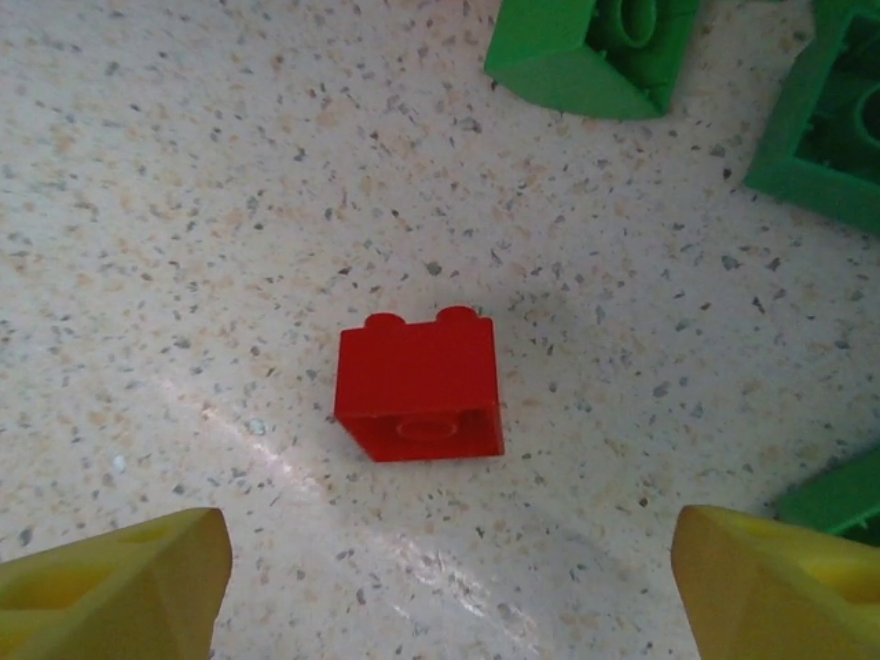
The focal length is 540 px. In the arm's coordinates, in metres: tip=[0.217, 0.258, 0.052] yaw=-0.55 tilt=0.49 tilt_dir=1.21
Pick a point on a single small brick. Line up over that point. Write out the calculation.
Single small brick: pixel (420, 381)
Where the gripper would land: (466, 476)
Gap right in the image ≈ -0.006 m
Gap up in the image ≈ 0.025 m
Image right, in the arm's axes = (cos(yaw), sin(yaw)) = (cos(-0.55), sin(-0.55)) = (0.853, -0.523)
Image up, in the arm's axes = (-sin(yaw), cos(yaw)) = (0.523, 0.853)
Move = gap right × image right + gap up × image up = -0.006 × (0.853, -0.523) + 0.025 × (0.523, 0.853) = (0.008, 0.024) m
New position = tip + move = (0.217, 0.258) + (0.008, 0.024) = (0.225, 0.282) m
Length of the move = √(0.008² + 0.024²) = 0.025 m
Lined up to begin with (within 0.02 m)? 0.025 ≥ 0.02, so no
